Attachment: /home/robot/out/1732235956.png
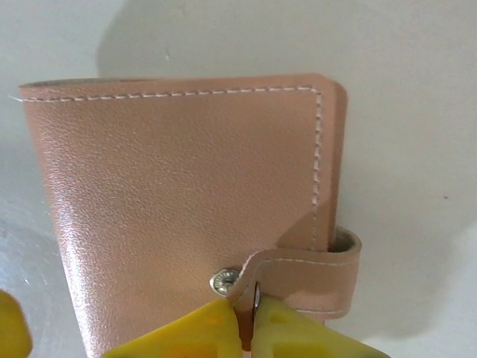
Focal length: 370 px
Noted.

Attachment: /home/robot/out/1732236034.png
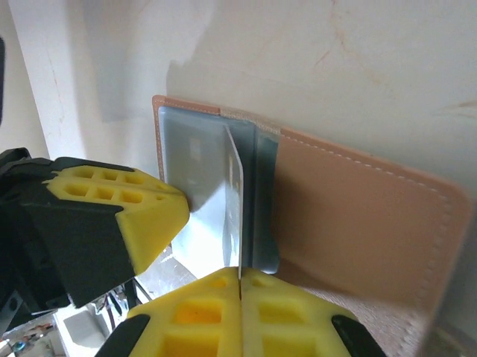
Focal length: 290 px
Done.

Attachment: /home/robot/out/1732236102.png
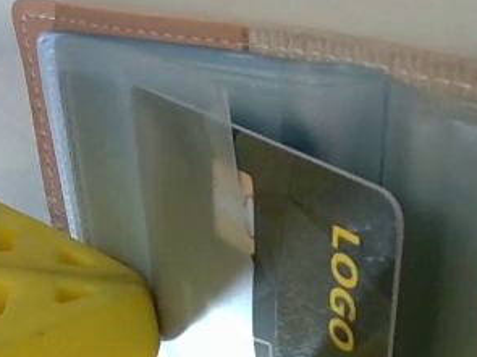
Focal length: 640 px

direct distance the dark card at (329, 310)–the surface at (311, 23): 3.8 centimeters
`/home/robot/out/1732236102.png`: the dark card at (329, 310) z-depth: 8.0 centimeters
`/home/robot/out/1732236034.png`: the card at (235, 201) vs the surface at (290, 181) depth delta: 2.1 centimeters
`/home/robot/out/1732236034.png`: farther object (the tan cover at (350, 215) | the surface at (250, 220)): The surface at (250, 220)
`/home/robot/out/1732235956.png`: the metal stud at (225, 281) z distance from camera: 9.3 centimeters
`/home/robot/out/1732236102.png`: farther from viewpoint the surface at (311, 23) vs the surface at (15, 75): The surface at (15, 75)
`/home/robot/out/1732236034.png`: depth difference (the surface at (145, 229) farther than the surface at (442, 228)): 5.8 centimeters
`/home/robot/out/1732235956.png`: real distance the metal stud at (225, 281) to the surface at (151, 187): 3.0 centimeters
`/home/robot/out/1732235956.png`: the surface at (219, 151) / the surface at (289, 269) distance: 3.3 centimeters
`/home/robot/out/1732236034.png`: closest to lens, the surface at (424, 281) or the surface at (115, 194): The surface at (424, 281)
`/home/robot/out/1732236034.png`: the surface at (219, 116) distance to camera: 13.4 centimeters
